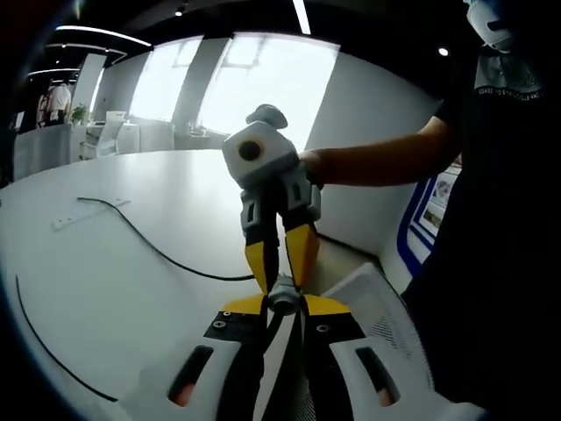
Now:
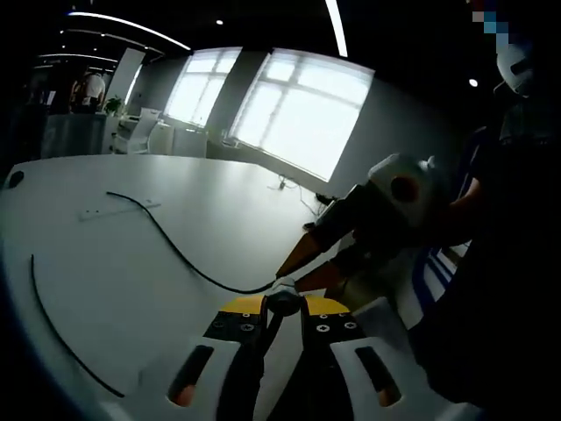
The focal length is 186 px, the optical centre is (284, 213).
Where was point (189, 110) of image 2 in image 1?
[154, 107]
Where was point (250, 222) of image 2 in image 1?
[222, 205]
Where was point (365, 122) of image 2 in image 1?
[333, 95]
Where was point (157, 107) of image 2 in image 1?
[122, 108]
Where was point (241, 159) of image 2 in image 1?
[210, 146]
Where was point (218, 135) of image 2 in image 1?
[185, 127]
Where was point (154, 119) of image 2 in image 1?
[120, 121]
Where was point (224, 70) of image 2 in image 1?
[186, 61]
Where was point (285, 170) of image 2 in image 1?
hidden
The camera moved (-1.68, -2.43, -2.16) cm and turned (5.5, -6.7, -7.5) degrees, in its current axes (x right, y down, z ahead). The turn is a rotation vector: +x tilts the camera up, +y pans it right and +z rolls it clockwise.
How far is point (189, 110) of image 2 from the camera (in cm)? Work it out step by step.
Match in image 1: (154, 107)
Lens distortion: too large to triangulate
Estimated depth ≈ 321.8 cm
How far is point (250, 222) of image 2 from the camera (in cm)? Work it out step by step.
Match in image 1: (222, 205)
Lens distortion: small
Corrected for the turn = (222, 205) rotated by (-5.5, 6.7, 7.5) degrees = (246, 216)
Parallax in y = 216 - 222 = -6 px, too small to triangulate
Estimated depth ≈ 71.4 cm
